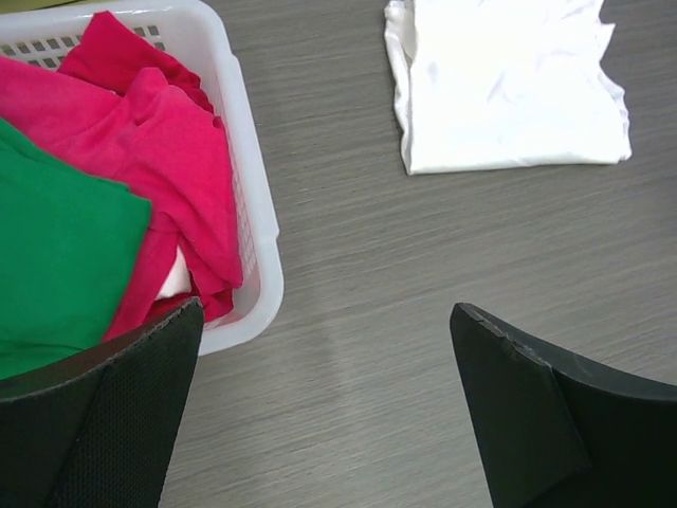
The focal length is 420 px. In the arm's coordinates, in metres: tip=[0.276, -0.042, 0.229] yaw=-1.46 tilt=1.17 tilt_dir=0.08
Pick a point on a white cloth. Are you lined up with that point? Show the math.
White cloth: at (504, 87)
Where the gripper would land if it went straight down: (314, 349)
Error right in the picture ≈ 0.183 m
Error up in the picture ≈ 0.250 m
Picture right, in the arm's axes = (cos(yaw), sin(yaw)) = (cos(-1.46), sin(-1.46)) = (0.111, -0.994)
Picture up, in the arm's axes = (-sin(yaw), cos(yaw)) = (0.994, 0.111)
Move = error right * picture right + error up * picture up = 0.183 * (0.111, -0.994) + 0.250 * (0.994, 0.111) = (0.269, -0.154) m
Target = tip + move = (0.276, -0.042) + (0.269, -0.154) = (0.545, -0.196) m
Distance to move = sqrt(0.269^2 + (-0.154)^2) = 0.310 m
Lined up (within 0.02 m)? 0.310 >= 0.02, so no
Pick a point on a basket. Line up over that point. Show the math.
Basket: at (182, 26)
Where the gripper would land if it went straight down: (314, 349)
Error right in the picture ≈ -0.107 m
Error up in the picture ≈ 0.232 m
Picture right, in the arm's axes = (cos(yaw), sin(yaw)) = (cos(-1.46), sin(-1.46)) = (0.111, -0.994)
Picture up, in the arm's axes = (-sin(yaw), cos(yaw)) = (0.994, 0.111)
Move = error right * picture right + error up * picture up = -0.107 * (0.111, -0.994) + 0.232 * (0.994, 0.111) = (0.219, 0.132) m
Target = tip + move = (0.276, -0.042) + (0.219, 0.132) = (0.495, 0.090) m
Distance to move = sqrt(0.219^2 + 0.132^2) = 0.256 m
Lined up to begin with (within 0.02 m)? 0.256 >= 0.02, so no
